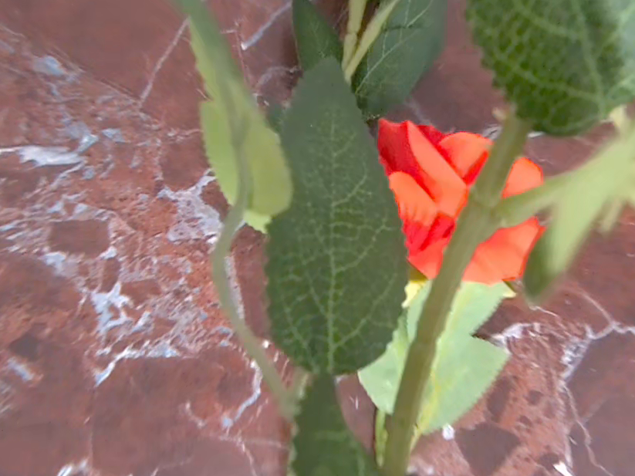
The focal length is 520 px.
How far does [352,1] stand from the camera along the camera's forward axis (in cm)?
21.1

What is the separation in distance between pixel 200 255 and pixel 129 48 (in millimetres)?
83

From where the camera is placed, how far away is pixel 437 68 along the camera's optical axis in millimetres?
240

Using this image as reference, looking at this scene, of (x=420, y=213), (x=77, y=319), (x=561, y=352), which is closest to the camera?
(x=420, y=213)

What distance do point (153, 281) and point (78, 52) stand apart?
8.9 cm

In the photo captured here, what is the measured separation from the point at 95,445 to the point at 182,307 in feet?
0.177

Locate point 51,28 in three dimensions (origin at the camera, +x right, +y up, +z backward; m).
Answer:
(-0.101, 0.076, -0.214)

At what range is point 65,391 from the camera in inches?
8.14

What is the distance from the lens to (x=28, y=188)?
0.686ft

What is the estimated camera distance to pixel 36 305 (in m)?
0.207

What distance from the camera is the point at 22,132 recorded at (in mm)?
210

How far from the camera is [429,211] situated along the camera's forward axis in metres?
0.188

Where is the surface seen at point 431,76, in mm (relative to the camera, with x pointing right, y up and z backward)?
(56, 72, -239)

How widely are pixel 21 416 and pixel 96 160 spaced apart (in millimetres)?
90

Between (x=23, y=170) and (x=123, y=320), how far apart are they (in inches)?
2.50

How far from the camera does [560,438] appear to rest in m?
0.238

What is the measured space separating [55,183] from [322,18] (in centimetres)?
12.0

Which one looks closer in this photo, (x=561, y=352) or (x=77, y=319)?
(x=77, y=319)

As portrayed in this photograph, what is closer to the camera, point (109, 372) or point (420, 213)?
point (420, 213)

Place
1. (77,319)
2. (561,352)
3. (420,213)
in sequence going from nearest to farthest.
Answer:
(420,213)
(77,319)
(561,352)

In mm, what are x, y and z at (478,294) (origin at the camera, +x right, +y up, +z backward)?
(64, -20, -198)

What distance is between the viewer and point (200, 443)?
0.697 feet
